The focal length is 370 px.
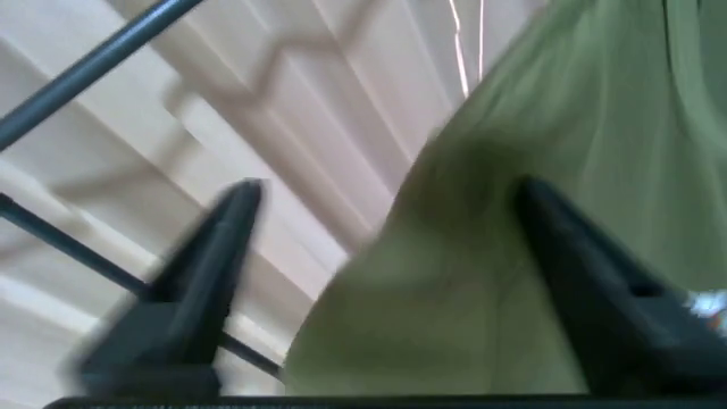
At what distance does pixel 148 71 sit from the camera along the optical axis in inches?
18.52

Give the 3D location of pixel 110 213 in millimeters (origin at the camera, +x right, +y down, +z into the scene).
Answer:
(-403, 19, 594)

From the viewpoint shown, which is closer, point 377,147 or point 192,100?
point 192,100

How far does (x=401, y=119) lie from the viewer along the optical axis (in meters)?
0.719

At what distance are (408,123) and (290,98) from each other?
236 millimetres

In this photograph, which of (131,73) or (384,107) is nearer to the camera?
(131,73)

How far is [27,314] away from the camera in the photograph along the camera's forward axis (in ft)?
2.206

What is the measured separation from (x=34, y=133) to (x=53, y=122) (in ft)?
0.094

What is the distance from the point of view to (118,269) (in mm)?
485

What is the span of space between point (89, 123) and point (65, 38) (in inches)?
5.00

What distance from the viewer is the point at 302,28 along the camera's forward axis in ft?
1.839

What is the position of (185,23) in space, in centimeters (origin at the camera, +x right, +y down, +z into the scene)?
(-24.9, -25.4, 52.7)

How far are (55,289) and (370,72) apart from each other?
2.176 feet

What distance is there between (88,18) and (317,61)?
0.984 feet

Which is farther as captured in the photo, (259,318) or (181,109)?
(259,318)

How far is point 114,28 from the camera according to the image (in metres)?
0.450

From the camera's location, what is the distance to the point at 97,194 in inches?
22.69

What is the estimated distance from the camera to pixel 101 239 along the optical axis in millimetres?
598

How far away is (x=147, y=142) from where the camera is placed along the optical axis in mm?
614

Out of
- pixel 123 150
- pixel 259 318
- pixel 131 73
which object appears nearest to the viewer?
pixel 131 73

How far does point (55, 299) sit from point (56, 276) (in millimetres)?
44

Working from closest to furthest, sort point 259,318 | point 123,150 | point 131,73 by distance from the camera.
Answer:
point 131,73
point 123,150
point 259,318

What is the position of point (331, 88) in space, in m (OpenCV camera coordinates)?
(-0.050, -0.192, 0.628)
